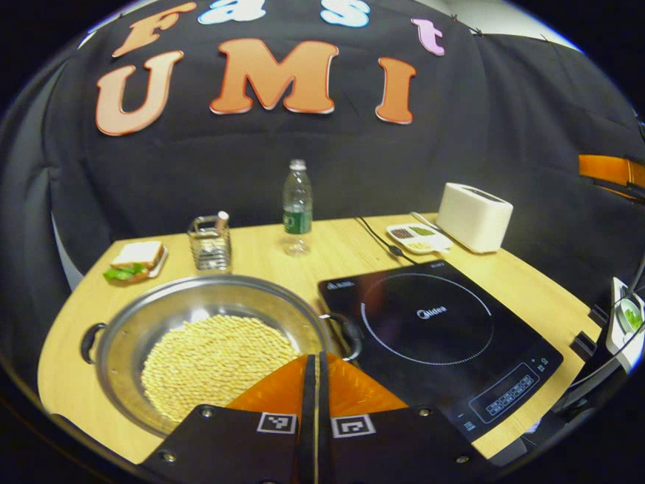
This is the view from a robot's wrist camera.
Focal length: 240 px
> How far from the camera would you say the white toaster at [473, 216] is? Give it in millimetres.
516
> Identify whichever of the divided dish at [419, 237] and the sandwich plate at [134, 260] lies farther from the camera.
divided dish
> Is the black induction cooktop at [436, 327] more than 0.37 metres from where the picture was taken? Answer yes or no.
No.
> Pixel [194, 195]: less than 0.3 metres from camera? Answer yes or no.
No.
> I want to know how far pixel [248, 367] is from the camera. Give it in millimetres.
225
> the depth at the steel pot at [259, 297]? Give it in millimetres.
297
